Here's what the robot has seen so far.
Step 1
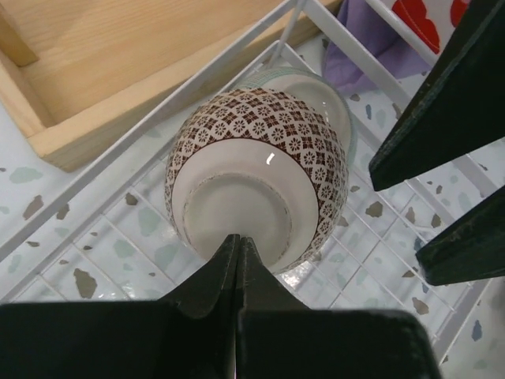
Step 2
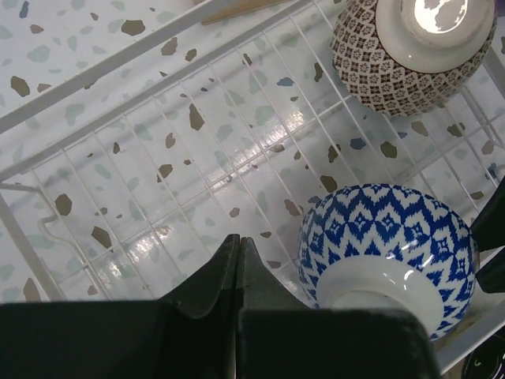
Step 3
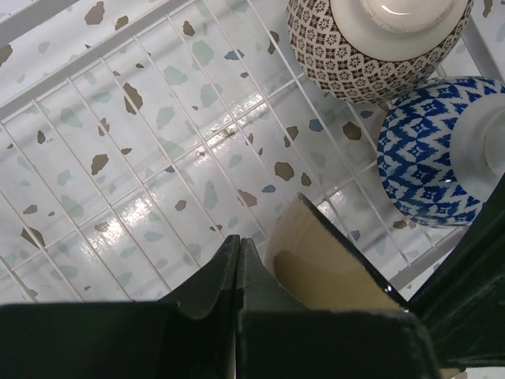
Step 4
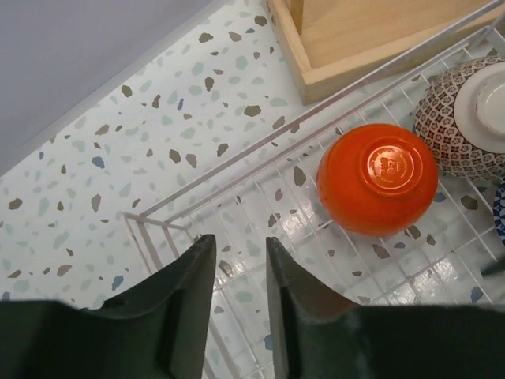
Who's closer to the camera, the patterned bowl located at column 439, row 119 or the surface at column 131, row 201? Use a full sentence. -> In this photo, of the patterned bowl located at column 439, row 119 and the surface at column 131, row 201, the one closer to the camera is the patterned bowl located at column 439, row 119.
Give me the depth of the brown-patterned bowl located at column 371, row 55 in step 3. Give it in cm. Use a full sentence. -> By my estimate, the brown-patterned bowl located at column 371, row 55 in step 3 is 17.1 cm from the camera.
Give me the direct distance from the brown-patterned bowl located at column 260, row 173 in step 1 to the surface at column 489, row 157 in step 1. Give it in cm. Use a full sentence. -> The distance from the brown-patterned bowl located at column 260, row 173 in step 1 to the surface at column 489, row 157 in step 1 is 32.2 cm.
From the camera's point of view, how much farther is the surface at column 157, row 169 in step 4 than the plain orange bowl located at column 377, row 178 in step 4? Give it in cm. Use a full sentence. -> Measured from the camera, the surface at column 157, row 169 in step 4 sits behind the plain orange bowl located at column 377, row 178 in step 4 by 13.7 cm.
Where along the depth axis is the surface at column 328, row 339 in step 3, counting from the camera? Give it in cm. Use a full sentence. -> The surface at column 328, row 339 in step 3 is at a depth of 3.1 cm.
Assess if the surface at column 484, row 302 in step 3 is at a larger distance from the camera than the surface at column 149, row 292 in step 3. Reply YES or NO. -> NO
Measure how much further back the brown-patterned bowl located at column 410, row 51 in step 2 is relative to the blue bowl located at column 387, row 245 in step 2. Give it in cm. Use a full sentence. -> From the viewpoint, the brown-patterned bowl located at column 410, row 51 in step 2 is farther than the blue bowl located at column 387, row 245 in step 2 by approximately 3.7 cm.
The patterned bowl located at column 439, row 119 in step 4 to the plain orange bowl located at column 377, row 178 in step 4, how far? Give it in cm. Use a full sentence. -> Between the patterned bowl located at column 439, row 119 in step 4 and the plain orange bowl located at column 377, row 178 in step 4, the distance is 8.7 cm.
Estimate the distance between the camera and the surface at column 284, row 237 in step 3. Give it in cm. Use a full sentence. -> The depth of the surface at column 284, row 237 in step 3 is 14.0 cm.
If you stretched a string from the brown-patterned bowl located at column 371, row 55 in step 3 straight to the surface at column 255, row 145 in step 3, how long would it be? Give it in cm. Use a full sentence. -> The distance from the brown-patterned bowl located at column 371, row 55 in step 3 to the surface at column 255, row 145 in step 3 is 11.9 cm.
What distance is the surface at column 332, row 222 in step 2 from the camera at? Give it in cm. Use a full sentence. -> The estimated depth of the surface at column 332, row 222 in step 2 from the camera is 18.0 cm.
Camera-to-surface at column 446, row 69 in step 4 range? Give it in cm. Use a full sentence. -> Measured from the camera, the surface at column 446, row 69 in step 4 is 36.8 cm away.
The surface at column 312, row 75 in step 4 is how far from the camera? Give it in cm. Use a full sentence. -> By my estimate, the surface at column 312, row 75 in step 4 is 33.0 cm from the camera.
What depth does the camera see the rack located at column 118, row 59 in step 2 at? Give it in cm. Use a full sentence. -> The rack located at column 118, row 59 in step 2 is at a depth of 18.1 cm.
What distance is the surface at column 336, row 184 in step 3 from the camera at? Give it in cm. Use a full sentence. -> The distance between the camera and the surface at column 336, row 184 in step 3 comes out to 27.5 cm.
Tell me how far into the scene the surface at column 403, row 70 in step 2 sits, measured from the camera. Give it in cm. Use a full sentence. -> Seen from the camera, the surface at column 403, row 70 in step 2 lies at a depth of 20.4 cm.
